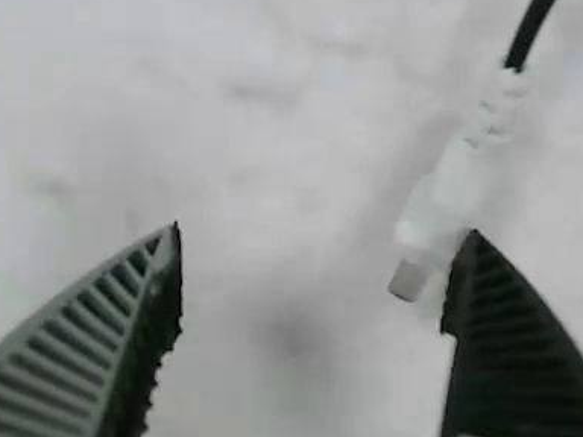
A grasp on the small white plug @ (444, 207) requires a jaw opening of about 1.2 centimetres.
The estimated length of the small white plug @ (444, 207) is 5.5 centimetres.
